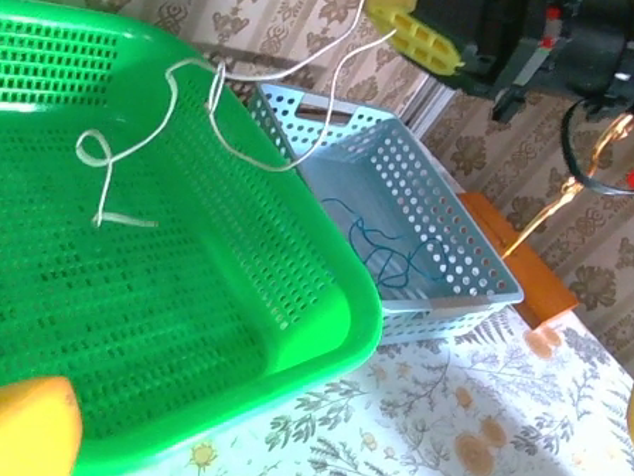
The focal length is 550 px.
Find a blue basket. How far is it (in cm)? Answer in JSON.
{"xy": [452, 213], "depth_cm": 61.7}
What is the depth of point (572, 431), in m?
0.562
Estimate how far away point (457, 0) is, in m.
0.266
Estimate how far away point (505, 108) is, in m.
0.305
